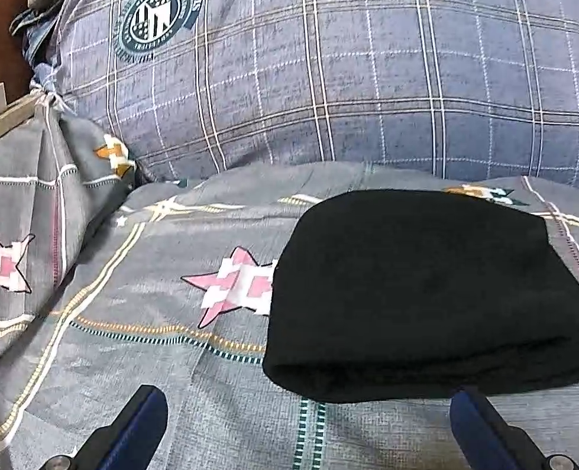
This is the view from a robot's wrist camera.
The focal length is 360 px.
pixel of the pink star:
(243, 287)
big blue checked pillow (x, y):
(368, 60)
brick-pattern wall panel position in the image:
Not found.
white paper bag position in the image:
Not in frame.
